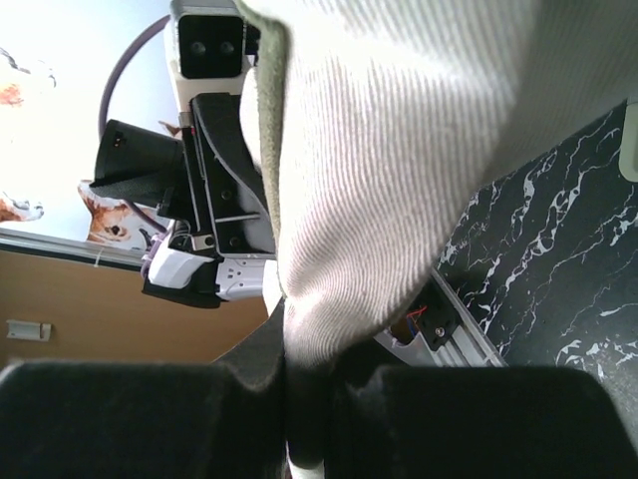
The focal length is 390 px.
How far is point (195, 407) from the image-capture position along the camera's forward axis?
0.031 meters

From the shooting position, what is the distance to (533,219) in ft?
1.525

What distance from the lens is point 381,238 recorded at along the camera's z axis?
71mm

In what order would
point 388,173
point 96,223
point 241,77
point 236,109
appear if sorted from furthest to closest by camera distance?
point 96,223, point 241,77, point 236,109, point 388,173

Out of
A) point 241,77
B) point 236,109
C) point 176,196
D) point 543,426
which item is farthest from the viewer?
point 176,196

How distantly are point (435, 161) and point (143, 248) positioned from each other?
0.865 m

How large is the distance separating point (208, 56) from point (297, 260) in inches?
8.59

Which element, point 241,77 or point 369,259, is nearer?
point 369,259

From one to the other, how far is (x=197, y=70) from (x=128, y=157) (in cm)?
9.3

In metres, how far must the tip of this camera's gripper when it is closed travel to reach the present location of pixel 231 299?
0.490

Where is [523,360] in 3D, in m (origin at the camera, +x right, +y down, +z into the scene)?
(0.230, 0.132, 0.437)

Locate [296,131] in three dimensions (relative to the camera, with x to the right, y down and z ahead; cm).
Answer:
(-0.4, -2.1, 7.2)

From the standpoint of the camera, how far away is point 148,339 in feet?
3.773

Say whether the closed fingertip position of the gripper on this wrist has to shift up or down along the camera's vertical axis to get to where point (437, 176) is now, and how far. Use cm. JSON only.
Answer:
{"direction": "up", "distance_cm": 3.1}

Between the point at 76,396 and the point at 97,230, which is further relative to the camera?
the point at 97,230

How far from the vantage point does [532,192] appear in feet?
1.552

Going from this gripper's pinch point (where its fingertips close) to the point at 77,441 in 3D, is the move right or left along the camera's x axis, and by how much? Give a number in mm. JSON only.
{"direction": "left", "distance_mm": 16}

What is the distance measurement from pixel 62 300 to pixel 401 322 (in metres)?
0.901

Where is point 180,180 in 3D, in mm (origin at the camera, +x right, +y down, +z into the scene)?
(-112, -51, 314)

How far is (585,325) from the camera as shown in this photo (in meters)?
0.381

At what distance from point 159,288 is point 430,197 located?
22.47 inches

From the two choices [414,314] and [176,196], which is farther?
[414,314]

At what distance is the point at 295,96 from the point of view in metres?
0.069

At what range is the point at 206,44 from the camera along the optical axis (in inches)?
9.49

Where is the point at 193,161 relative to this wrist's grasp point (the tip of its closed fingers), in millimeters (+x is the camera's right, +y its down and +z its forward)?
(-79, -73, 103)

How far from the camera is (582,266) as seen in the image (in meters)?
0.396
